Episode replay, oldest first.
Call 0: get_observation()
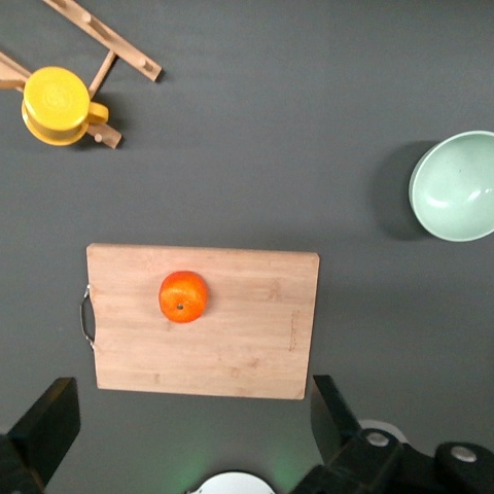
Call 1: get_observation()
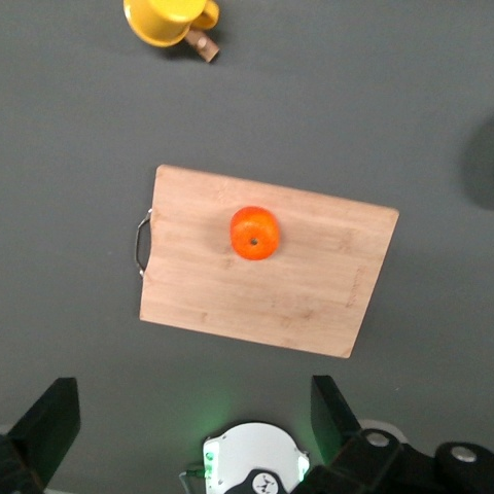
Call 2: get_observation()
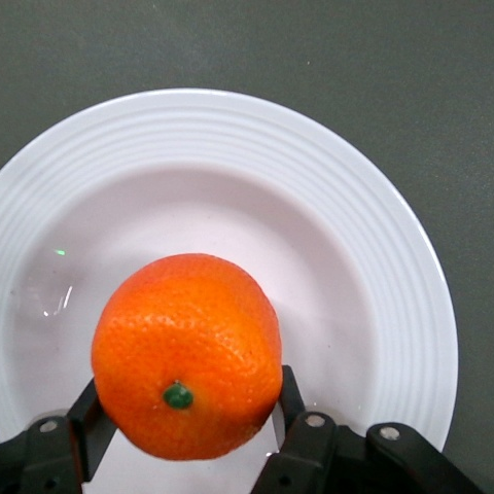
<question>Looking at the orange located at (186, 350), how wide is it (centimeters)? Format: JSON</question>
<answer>{"result_cm": 6.0}</answer>
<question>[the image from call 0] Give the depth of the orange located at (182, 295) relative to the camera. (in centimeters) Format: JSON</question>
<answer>{"result_cm": 52.6}</answer>
